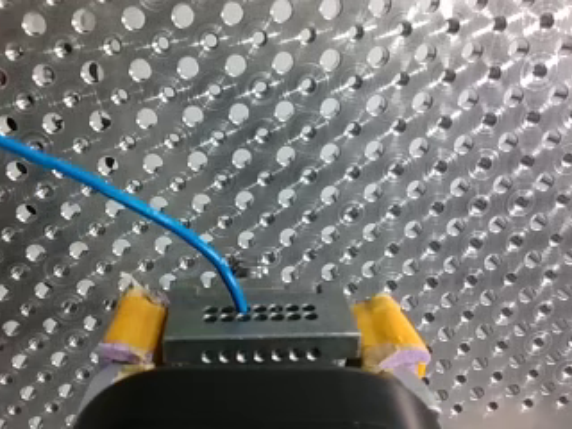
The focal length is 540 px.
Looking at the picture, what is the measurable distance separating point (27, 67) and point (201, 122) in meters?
0.074

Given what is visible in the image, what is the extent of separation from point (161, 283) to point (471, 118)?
0.531 ft

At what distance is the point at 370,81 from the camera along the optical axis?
0.236m

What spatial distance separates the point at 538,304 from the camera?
0.931ft

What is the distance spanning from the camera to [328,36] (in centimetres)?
22.8

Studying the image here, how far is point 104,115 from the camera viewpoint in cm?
22.9

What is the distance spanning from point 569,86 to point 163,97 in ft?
0.578

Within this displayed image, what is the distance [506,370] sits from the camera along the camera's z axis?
0.296 meters

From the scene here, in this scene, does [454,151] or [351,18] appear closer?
[351,18]

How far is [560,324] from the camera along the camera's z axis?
0.950 feet

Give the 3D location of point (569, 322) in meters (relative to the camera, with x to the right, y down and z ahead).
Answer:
(0.147, 0.056, 0.289)

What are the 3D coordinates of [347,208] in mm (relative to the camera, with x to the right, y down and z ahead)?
(29, -3, 255)

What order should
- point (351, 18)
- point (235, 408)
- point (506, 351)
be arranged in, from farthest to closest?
point (506, 351), point (351, 18), point (235, 408)

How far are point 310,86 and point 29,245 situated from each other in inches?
5.85

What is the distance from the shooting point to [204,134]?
23.7 cm

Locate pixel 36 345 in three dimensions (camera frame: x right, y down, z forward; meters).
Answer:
(-0.126, 0.067, 0.265)

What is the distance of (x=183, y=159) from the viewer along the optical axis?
240mm

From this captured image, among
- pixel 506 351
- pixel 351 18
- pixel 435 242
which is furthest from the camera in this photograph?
pixel 506 351

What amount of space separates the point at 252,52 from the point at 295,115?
0.032m

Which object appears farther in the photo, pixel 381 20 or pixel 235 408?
pixel 381 20

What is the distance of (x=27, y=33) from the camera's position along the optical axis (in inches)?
8.48

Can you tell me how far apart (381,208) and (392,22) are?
81 mm
